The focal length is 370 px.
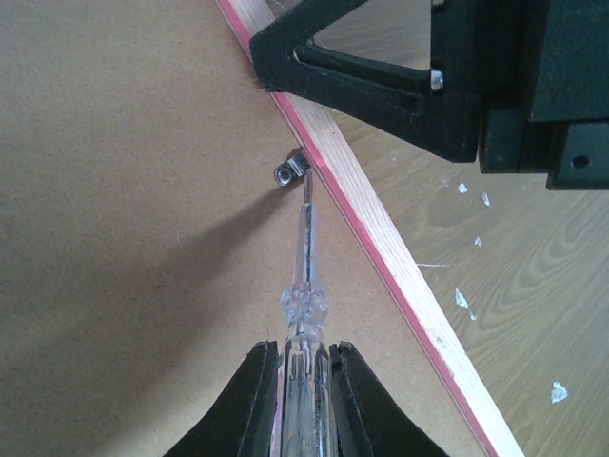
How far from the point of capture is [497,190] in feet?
0.741

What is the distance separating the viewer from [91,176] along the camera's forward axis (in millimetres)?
118

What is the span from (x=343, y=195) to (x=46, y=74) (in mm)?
109

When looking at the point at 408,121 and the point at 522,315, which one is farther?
the point at 522,315

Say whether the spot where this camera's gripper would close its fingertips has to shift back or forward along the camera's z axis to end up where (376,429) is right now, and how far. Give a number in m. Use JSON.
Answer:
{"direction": "back", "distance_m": 0.039}

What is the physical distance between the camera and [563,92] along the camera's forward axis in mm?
76

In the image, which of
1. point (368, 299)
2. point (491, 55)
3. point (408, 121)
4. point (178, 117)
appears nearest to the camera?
point (491, 55)

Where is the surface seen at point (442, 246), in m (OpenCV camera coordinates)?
(0.073, 0.007, 0.196)

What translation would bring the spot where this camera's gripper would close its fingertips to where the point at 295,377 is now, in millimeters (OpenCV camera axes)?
(-2, -5, -21)

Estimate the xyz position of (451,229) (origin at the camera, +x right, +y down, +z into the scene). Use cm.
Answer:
(8.0, -0.1, 20.1)

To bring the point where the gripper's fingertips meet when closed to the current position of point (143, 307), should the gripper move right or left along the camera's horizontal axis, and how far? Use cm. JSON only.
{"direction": "left", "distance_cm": 5.2}

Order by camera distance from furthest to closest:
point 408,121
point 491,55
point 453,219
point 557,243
1. point 557,243
2. point 453,219
3. point 408,121
4. point 491,55

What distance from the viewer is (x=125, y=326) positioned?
11.6 centimetres

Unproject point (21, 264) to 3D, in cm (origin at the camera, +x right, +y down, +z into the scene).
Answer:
(-8.0, 0.9, 10.5)

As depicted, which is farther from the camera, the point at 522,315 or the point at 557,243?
the point at 557,243

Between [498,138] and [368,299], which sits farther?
[368,299]

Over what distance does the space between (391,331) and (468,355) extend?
0.059 metres

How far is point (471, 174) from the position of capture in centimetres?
21.5

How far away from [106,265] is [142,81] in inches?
2.53

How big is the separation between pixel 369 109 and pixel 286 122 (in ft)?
0.149

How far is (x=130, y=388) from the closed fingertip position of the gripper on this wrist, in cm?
6.0

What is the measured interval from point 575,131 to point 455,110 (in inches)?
1.19

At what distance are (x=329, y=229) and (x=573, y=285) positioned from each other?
208 mm

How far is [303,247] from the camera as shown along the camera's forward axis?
0.490 ft

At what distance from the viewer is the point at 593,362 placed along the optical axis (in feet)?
0.855

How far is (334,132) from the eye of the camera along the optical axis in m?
0.154

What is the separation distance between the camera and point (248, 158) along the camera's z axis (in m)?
0.145
